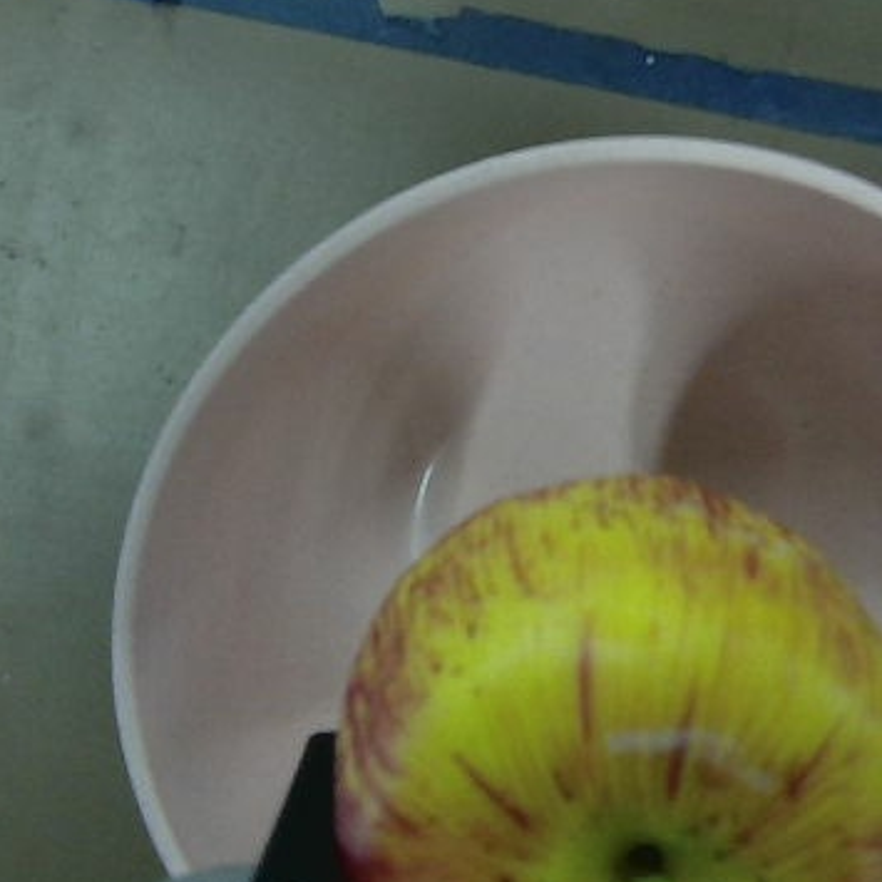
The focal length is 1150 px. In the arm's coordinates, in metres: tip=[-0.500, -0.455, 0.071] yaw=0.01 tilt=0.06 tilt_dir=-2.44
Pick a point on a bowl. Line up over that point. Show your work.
Bowl: pixel (731, 316)
Going straight down, the gripper lands at: (624, 776)
Error right in the picture ~ 0.021 m
Error up in the picture ~ 0.059 m
Picture right, in the arm's axes = (cos(yaw), sin(yaw)) = (cos(0.01), sin(0.01)) = (1.000, 0.010)
Picture up, in the arm's axes = (-sin(yaw), cos(yaw)) = (-0.010, 1.000)
Move = error right * picture right + error up * picture up = 0.021 * (1.000, 0.010) + 0.059 * (-0.010, 1.000) = (0.020, 0.059) m
New position = tip + move = (-0.500, -0.455) + (0.020, 0.059) = (-0.480, -0.396) m
Length of the move = sqrt(0.020**2 + 0.059**2) = 0.062 m
Lined up to begin with (within 0.02 m)? 0.062 >= 0.02, so no
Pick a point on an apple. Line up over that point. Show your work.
Apple: pixel (637, 734)
Going straight down, the gripper lands at: (624, 776)
Error right in the picture ~ -0.001 m
Error up in the picture ~ 0.025 m
Picture right, in the arm's axes = (cos(yaw), sin(yaw)) = (cos(0.01), sin(0.01)) = (1.000, 0.010)
Picture up, in the arm's axes = (-sin(yaw), cos(yaw)) = (-0.010, 1.000)
Move = error right * picture right + error up * picture up = -0.001 * (1.000, 0.010) + 0.025 * (-0.010, 1.000) = (-0.001, 0.025) m
New position = tip + move = (-0.500, -0.455) + (-0.001, 0.025) = (-0.501, -0.430) m
Length of the move = sqrt((-0.001)**2 + 0.025**2) = 0.025 m
Lined up to begin with (within 0.02 m)? 0.025 >= 0.02, so no
